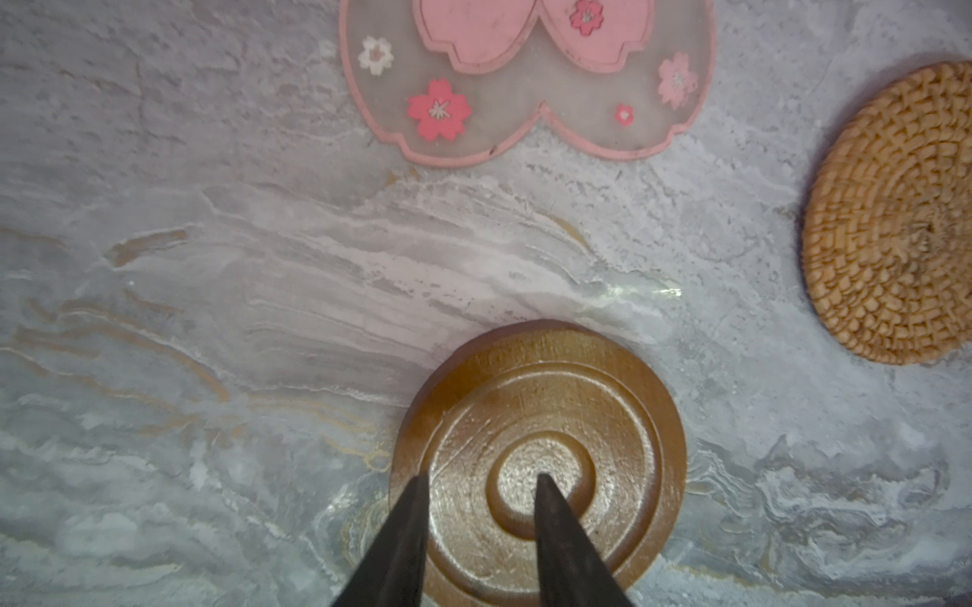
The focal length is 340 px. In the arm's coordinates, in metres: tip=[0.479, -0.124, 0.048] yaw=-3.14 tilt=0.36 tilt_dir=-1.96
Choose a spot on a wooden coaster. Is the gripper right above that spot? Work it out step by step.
Wooden coaster: at (541, 399)
Spot straight below the gripper: (473, 444)
Error right in the picture ≈ 0.024 m
Error up in the picture ≈ 0.014 m
Picture right, in the arm's axes = (cos(yaw), sin(yaw)) = (cos(-3.14), sin(-3.14)) = (-1.000, -0.002)
Picture up, in the arm's axes = (-sin(yaw), cos(yaw)) = (0.002, -1.000)
Move = error right × picture right + error up × picture up = 0.024 × (-1.000, -0.002) + 0.014 × (0.002, -1.000) = (-0.024, -0.014) m
Goal = tip + move = (0.479, -0.124) + (-0.024, -0.014) = (0.455, -0.138) m
Distance to move = √((-0.024)² + (-0.014)²) = 0.028 m
Lined up (within 0.02 m)? 0.028 ≥ 0.02, so no
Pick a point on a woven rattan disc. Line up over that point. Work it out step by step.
Woven rattan disc: at (879, 159)
Spot straight below the gripper: (473, 444)
Error right in the picture ≈ 0.150 m
Error up in the picture ≈ 0.093 m
Picture right, in the arm's axes = (cos(yaw), sin(yaw)) = (cos(-3.14), sin(-3.14)) = (-1.000, -0.002)
Picture up, in the arm's axes = (-sin(yaw), cos(yaw)) = (0.002, -1.000)
Move = error right × picture right + error up × picture up = 0.150 × (-1.000, -0.002) + 0.093 × (0.002, -1.000) = (-0.150, -0.093) m
Goal = tip + move = (0.479, -0.124) + (-0.150, -0.093) = (0.329, -0.217) m
Distance to move = √((-0.150)² + (-0.093)²) = 0.176 m
Lined up before the move (within 0.02 m)? 0.176 ≥ 0.02, so no
